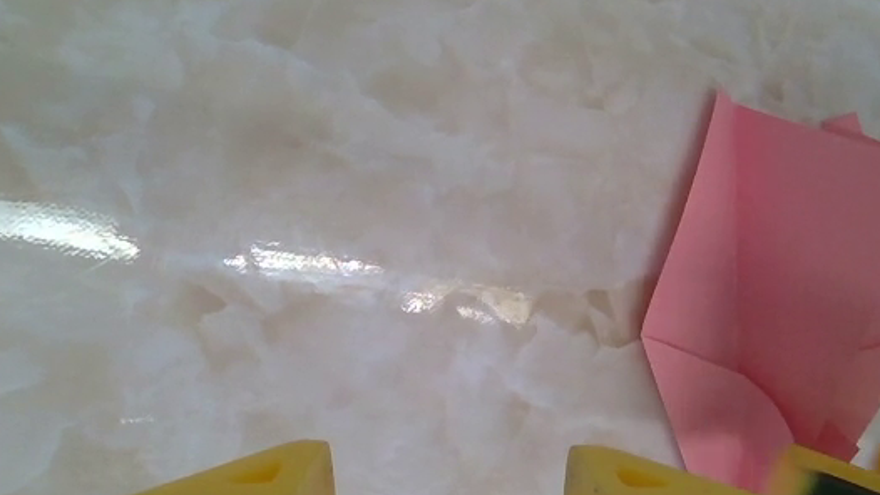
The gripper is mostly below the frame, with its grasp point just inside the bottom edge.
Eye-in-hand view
### How far must the arm move sideways so the gripper is aligned with the paper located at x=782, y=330?
1. left by 13 cm 2. right by 13 cm
2.

### Along the viewing direction, how far away is the paper?
1. 50 cm 2. 25 cm
2.

